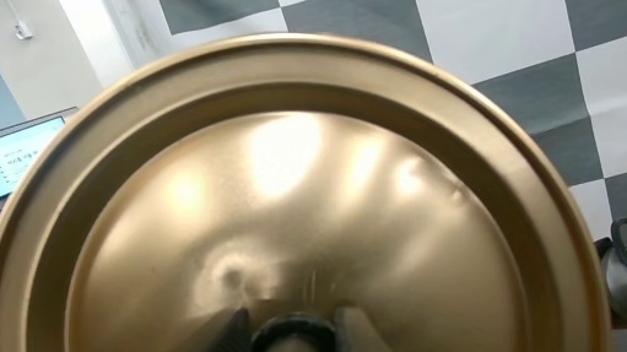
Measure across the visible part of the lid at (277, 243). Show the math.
Real size ≈ 17.0 cm
Edges: (1, 217), (599, 274)
Size in pixels = √((599 − 1)² + (274 − 217)²) = 601 px
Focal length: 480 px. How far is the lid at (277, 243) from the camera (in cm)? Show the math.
Depth = focal length × real size / size in pixels = 480 × 17.0 / 601 = 13.6 cm
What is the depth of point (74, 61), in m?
2.939
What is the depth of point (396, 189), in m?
0.141
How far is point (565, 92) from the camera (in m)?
0.568
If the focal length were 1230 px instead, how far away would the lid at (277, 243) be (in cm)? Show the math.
Depth = focal length × real size / size in pixels = 1230 × 17.0 / 601 = 34.8 cm
